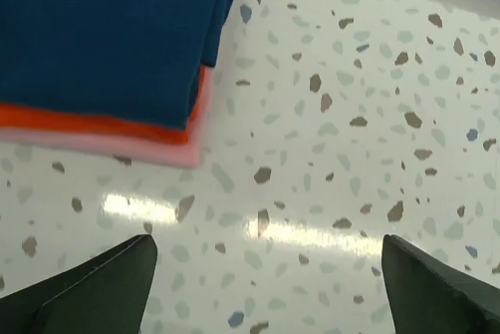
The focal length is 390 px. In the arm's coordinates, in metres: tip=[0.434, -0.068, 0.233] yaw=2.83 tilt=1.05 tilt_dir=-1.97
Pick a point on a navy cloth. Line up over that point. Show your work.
Navy cloth: pixel (101, 26)
Spot straight below the gripper: (239, 254)
Offset right in the image: about -0.118 m
Offset up in the image: about 0.174 m
Image right, in the arm's axes = (cos(yaw), sin(yaw)) = (cos(2.83), sin(2.83)) = (-0.952, 0.307)
Image up, in the arm's axes = (-sin(yaw), cos(yaw)) = (-0.307, -0.952)
Move = offset right * image right + offset up * image up = -0.118 * (-0.952, 0.307) + 0.174 * (-0.307, -0.952) = (0.059, -0.202) m
Target = tip + move = (0.434, -0.068) + (0.059, -0.202) = (0.493, -0.270) m
Length of the move = sqrt(0.059^2 + (-0.202)^2) = 0.210 m
Lined up already (within 0.02 m)? 0.210 >= 0.02, so no
